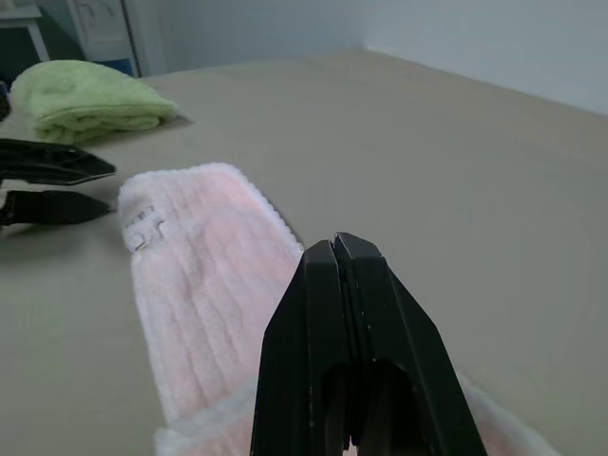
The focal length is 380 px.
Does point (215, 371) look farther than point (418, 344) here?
Yes

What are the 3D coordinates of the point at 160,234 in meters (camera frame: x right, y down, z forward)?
(-0.102, 0.005, 0.276)

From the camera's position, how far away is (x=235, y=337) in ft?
0.68

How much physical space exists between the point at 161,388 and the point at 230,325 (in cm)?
4.7

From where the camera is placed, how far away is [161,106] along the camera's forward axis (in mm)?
466

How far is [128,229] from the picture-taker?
0.28 metres

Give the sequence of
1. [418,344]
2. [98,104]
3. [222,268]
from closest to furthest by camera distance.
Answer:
[418,344]
[222,268]
[98,104]

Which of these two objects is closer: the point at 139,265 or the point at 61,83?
the point at 139,265

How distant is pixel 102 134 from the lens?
45.2 cm

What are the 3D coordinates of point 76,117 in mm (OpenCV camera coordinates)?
(-250, -124, 417)

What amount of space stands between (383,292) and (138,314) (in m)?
0.20

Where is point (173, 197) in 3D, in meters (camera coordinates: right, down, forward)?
(-0.108, -0.026, 0.323)

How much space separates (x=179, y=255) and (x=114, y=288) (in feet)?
0.15

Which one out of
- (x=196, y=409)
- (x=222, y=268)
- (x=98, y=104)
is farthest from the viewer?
(x=98, y=104)

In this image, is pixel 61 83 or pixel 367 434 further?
pixel 61 83

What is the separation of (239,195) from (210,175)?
4.8 cm

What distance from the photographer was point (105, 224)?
0.30 m

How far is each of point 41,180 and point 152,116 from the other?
0.23 m

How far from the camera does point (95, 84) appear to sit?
1.567 feet

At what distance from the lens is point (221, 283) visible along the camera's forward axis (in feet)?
0.79

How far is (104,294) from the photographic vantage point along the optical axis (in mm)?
241

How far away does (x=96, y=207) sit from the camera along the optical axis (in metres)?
0.30

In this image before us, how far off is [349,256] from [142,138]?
1.453ft
